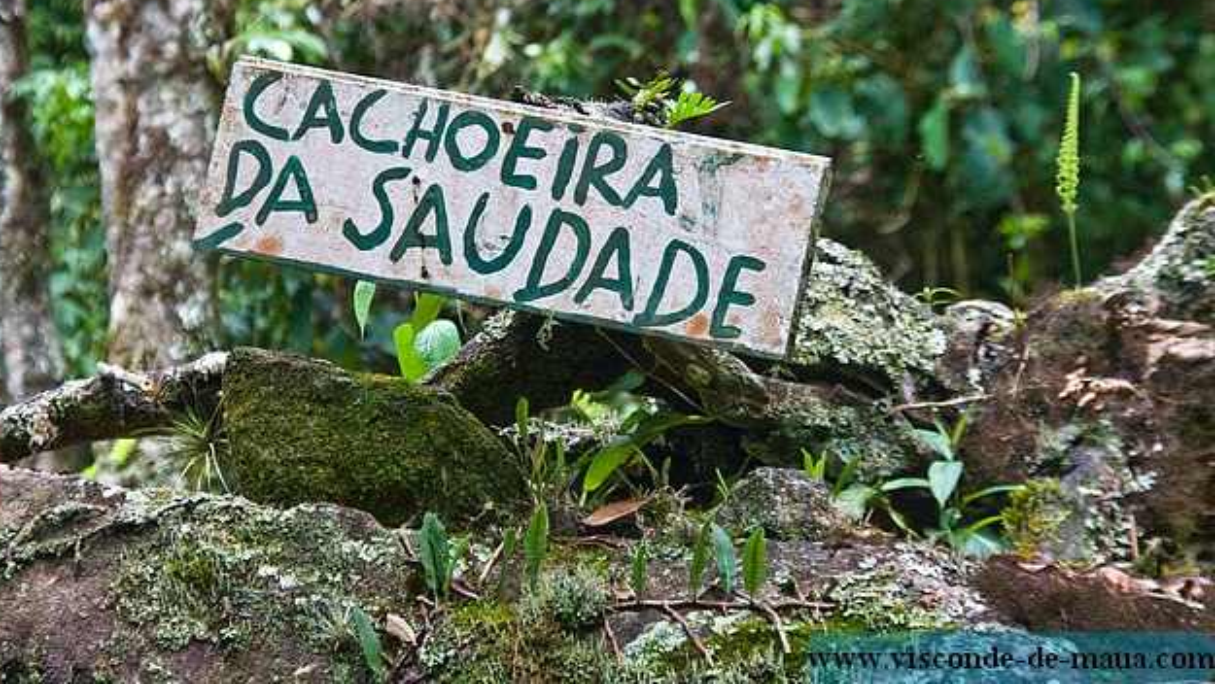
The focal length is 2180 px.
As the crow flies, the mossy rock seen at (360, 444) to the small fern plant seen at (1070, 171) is 0.8 m.
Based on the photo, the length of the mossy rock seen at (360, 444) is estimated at 0.3 m.
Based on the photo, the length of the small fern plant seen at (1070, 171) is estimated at 0.2 m.
